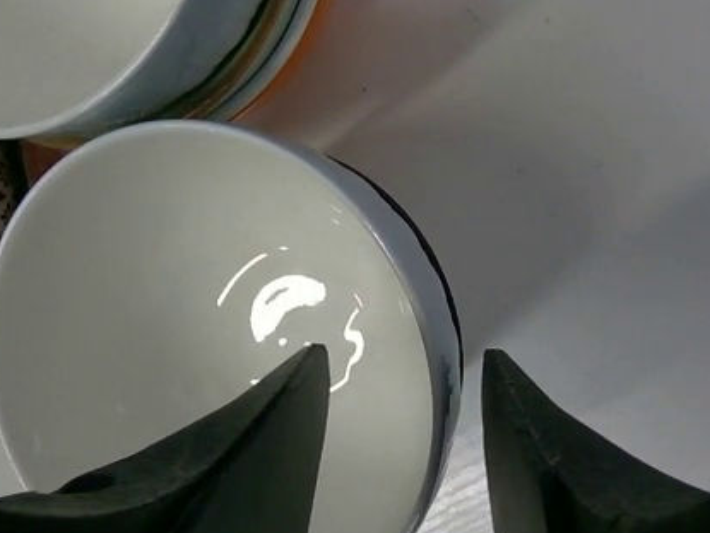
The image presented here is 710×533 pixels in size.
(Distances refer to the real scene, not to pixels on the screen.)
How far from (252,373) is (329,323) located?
2.9cm

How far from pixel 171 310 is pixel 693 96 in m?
0.16

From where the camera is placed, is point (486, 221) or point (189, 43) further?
point (486, 221)

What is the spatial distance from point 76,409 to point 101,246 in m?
0.04

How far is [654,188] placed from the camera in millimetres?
199

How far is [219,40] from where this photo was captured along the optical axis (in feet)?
0.49

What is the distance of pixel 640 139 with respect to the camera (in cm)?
19.8

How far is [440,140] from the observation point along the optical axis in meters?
0.22

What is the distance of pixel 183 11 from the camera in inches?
5.29

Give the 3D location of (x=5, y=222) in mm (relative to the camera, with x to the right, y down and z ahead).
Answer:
(-97, -12, 199)

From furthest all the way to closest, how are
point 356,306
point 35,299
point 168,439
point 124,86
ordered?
point 356,306 > point 35,299 > point 124,86 > point 168,439

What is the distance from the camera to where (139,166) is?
0.16 metres

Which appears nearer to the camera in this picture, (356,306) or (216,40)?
(216,40)

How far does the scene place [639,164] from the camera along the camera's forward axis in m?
0.20

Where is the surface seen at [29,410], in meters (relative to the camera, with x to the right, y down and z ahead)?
(-0.080, 0.036, 0.175)

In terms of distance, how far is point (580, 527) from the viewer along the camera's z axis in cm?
5.2

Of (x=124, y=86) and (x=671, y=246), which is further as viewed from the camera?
(x=671, y=246)

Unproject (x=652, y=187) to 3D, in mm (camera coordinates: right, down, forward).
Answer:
(91, -25, 199)

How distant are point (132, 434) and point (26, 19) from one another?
112 millimetres

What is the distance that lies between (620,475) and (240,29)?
12.4cm

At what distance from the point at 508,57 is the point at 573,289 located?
0.08 metres

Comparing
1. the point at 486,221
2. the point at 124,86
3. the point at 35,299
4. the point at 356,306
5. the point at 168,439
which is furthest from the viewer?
the point at 486,221

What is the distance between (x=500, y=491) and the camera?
0.356ft
